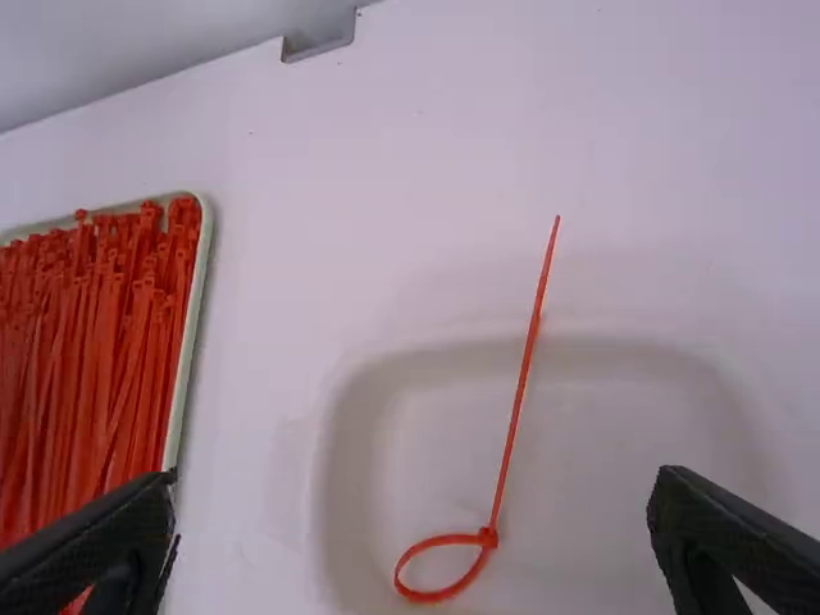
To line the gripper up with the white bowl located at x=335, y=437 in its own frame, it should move 4 centimeters to the left and 9 centimeters down.
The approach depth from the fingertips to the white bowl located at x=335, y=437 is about 12 centimeters.
